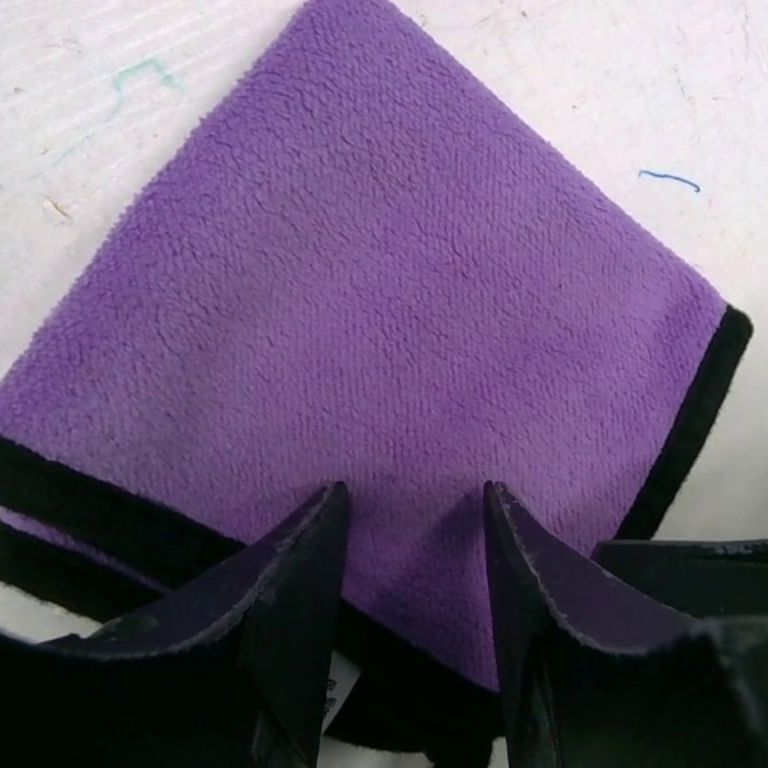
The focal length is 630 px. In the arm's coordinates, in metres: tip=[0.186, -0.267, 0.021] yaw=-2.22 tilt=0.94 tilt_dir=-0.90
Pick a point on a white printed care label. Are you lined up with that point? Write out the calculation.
White printed care label: at (343, 672)
Where the gripper would land if lowered straight down: (408, 489)
Gap right in the picture ≈ -0.015 m
Gap up in the picture ≈ -0.044 m
Picture right, in the arm's axes = (cos(yaw), sin(yaw)) = (cos(-2.22), sin(-2.22)) = (-0.605, -0.797)
Picture up, in the arm's axes = (-sin(yaw), cos(yaw)) = (0.797, -0.605)
Move = gap right · picture right + gap up · picture up = -0.015 · (-0.605, -0.797) + (-0.044) · (0.797, -0.605) = (-0.026, 0.039) m
New position = tip + move = (0.186, -0.267) + (-0.026, 0.039) = (0.160, -0.228) m
Distance to move = √((-0.026)² + 0.039²) = 0.047 m
Lined up (within 0.02 m)? 0.047 ≥ 0.02, so no
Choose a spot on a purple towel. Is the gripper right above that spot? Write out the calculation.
Purple towel: at (368, 288)
Where the gripper would land if lowered straight down: (408, 489)
Gap right in the picture ≈ -0.010 m
Gap up in the picture ≈ 0.049 m
Picture right, in the arm's axes = (cos(yaw), sin(yaw)) = (cos(-2.22), sin(-2.22)) = (-0.605, -0.797)
Picture up, in the arm's axes = (-sin(yaw), cos(yaw)) = (0.797, -0.605)
Move = gap right · picture right + gap up · picture up = -0.010 · (-0.605, -0.797) + 0.049 · (0.797, -0.605) = (0.045, -0.022) m
New position = tip + move = (0.186, -0.267) + (0.045, -0.022) = (0.231, -0.289) m
Distance to move = √(0.045² + (-0.022)²) = 0.050 m
Lined up (within 0.02 m)? 0.050 ≥ 0.02, so no
